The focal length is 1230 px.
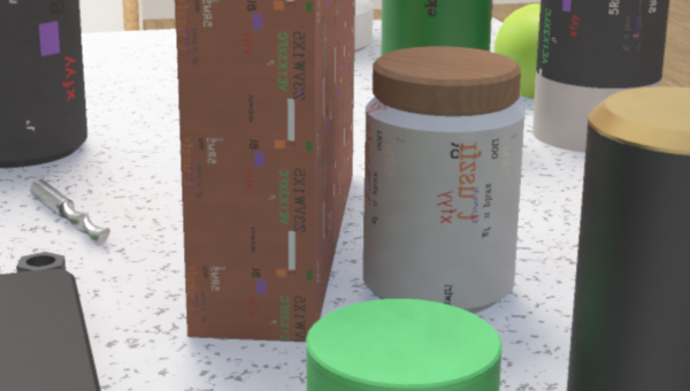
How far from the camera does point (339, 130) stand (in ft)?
1.908

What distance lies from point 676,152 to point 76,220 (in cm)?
36.6

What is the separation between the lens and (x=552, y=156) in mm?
724

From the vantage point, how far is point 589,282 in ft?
1.108

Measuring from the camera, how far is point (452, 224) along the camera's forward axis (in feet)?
1.630

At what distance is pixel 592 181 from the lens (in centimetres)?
33.1

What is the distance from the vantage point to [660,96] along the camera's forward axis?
342mm

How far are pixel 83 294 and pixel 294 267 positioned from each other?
4.27 inches

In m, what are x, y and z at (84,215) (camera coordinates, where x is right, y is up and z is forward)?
(-0.126, -0.010, 0.599)

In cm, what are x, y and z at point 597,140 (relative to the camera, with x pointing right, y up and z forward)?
(6.7, 1.4, 32.6)

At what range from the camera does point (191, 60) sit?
458 mm

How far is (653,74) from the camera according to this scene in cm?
72.6

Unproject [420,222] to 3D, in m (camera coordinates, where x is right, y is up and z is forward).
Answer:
(0.030, -0.011, 0.499)

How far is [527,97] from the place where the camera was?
0.838 meters
